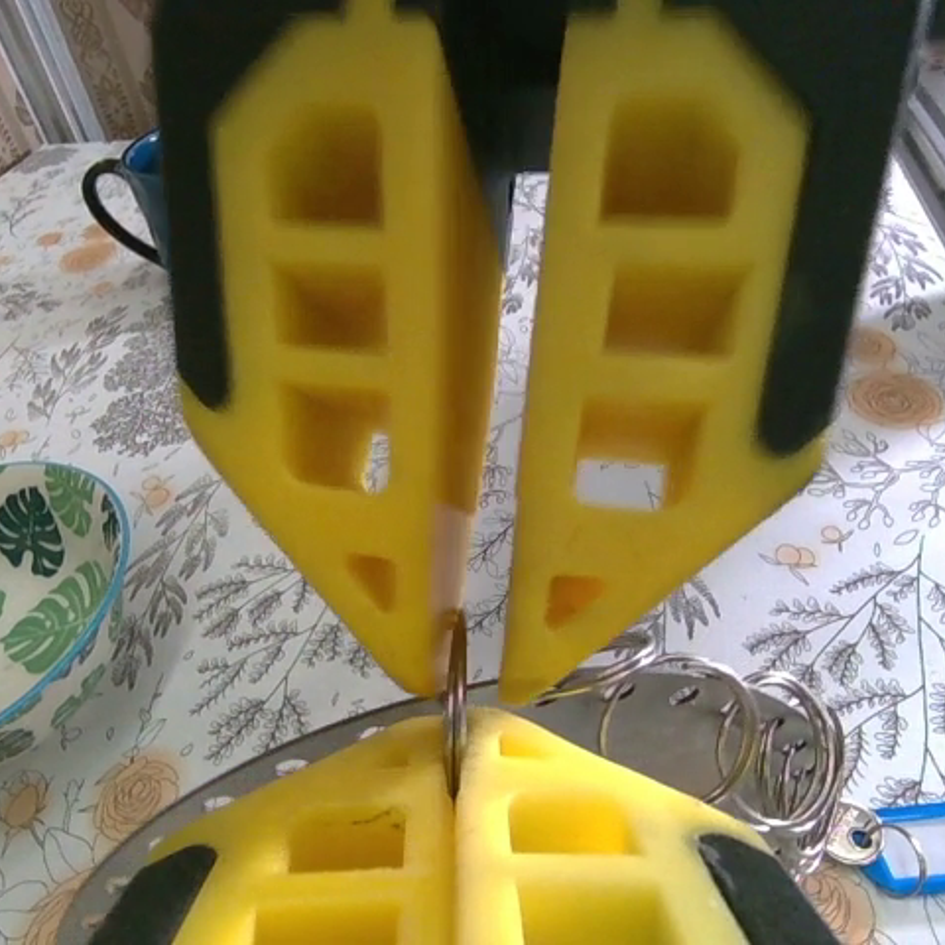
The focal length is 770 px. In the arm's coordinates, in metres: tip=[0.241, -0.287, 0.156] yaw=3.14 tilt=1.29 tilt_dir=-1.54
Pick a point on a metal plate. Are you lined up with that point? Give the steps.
Metal plate: at (664, 729)
Where the gripper would land, going straight down: (456, 754)
Error right in the image ≈ 0.046 m
Error up in the image ≈ 0.074 m
Image right, in the arm's axes = (cos(yaw), sin(yaw)) = (cos(3.14), sin(3.14)) = (-1.000, 0.002)
Image up, in the arm's axes = (-sin(yaw), cos(yaw)) = (-0.002, -1.000)
Move = error right × image right + error up × image up = 0.046 × (-1.000, 0.002) + 0.074 × (-0.002, -1.000) = (-0.046, -0.074) m
New position = tip + move = (0.241, -0.287) + (-0.046, -0.074) = (0.195, -0.361) m
Length of the move = √((-0.046)² + (-0.074)²) = 0.087 m
Lined up (within 0.02 m)? 0.087 ≥ 0.02, so no
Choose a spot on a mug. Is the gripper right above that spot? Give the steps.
Mug: at (140, 168)
Where the gripper would land, going straight down: (456, 754)
Error right in the image ≈ -0.177 m
Error up in the image ≈ 0.383 m
Image right, in the arm's axes = (cos(yaw), sin(yaw)) = (cos(3.14), sin(3.14)) = (-1.000, 0.002)
Image up, in the arm's axes = (-sin(yaw), cos(yaw)) = (-0.002, -1.000)
Move = error right × image right + error up × image up = -0.177 × (-1.000, 0.002) + 0.383 × (-0.002, -1.000) = (0.176, -0.383) m
New position = tip + move = (0.241, -0.287) + (0.176, -0.383) = (0.417, -0.670) m
Length of the move = √(0.176² + (-0.383)²) = 0.422 m
Lined up (within 0.02 m)? 0.422 ≥ 0.02, so no
